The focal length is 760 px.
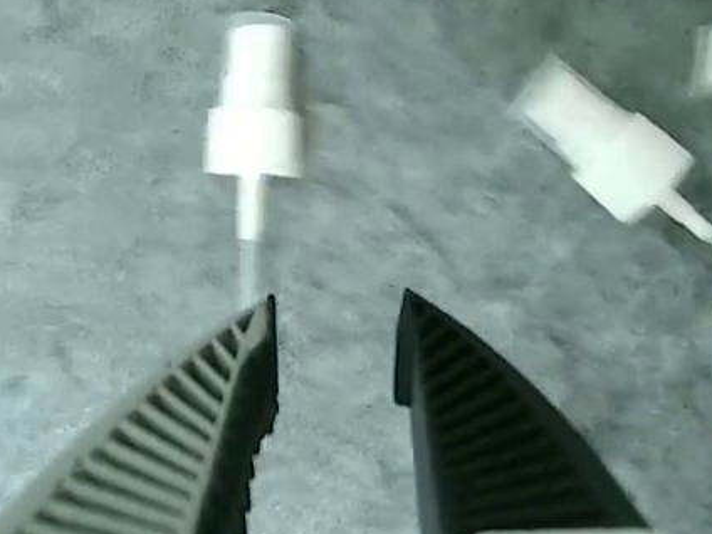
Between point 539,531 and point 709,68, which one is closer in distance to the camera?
point 539,531

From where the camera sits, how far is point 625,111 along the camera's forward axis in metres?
0.187

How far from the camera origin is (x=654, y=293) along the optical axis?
0.196 metres

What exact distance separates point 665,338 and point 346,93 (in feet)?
0.345

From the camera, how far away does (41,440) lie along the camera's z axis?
23.4 cm

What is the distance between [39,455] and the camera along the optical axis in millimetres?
235

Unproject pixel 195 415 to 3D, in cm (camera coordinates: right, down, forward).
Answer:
(-2.2, 2.0, 10.5)

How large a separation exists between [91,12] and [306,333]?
0.349 ft

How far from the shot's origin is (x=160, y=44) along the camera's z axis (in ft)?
0.673

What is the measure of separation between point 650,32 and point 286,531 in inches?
6.68

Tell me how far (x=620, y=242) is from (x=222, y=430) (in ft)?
0.424

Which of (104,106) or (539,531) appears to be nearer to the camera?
(539,531)

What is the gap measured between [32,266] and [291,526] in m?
0.108

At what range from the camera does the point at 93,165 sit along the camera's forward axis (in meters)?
0.214

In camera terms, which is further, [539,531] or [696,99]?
[696,99]

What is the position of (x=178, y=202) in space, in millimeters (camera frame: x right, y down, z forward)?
(-50, -18, 212)

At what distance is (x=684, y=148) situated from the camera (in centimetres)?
18.8

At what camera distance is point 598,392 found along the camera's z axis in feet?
0.668

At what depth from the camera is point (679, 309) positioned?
0.196 metres

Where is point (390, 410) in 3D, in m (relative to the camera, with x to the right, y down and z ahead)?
(0.010, 0.040, 0.214)

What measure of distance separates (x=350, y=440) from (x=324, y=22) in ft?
0.380
